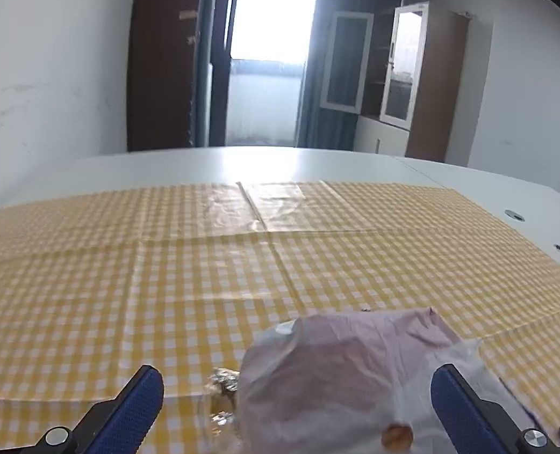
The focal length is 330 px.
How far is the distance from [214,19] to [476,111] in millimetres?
2551

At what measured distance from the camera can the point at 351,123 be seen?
10.549ft

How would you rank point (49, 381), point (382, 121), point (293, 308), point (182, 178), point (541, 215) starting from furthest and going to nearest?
point (382, 121)
point (541, 215)
point (182, 178)
point (293, 308)
point (49, 381)

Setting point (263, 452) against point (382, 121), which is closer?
point (263, 452)

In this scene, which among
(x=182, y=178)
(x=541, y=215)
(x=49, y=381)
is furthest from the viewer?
(x=541, y=215)

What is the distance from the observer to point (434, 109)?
2.287m

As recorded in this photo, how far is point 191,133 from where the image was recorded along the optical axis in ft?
7.532

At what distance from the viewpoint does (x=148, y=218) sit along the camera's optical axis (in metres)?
0.527

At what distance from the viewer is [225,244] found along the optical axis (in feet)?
1.519

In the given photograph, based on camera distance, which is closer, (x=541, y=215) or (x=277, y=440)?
(x=277, y=440)

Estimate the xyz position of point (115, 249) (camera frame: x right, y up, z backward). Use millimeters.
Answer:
(-235, -25, -431)

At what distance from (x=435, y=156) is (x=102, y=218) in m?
2.550

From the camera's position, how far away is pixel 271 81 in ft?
11.116

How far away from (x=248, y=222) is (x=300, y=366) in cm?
40.2

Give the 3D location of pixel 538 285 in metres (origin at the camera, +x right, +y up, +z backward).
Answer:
(0.449, -0.083, -0.438)

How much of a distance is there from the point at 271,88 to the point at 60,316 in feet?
11.538

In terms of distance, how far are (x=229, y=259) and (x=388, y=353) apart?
309 millimetres

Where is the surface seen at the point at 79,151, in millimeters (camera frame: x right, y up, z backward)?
(-870, 360, -1227)

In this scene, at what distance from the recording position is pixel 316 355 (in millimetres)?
143

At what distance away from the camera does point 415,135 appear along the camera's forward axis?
2.356m

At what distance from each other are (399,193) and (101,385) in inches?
28.57

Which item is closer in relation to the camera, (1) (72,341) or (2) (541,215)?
(1) (72,341)

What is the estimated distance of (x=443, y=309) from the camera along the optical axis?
1.191 feet
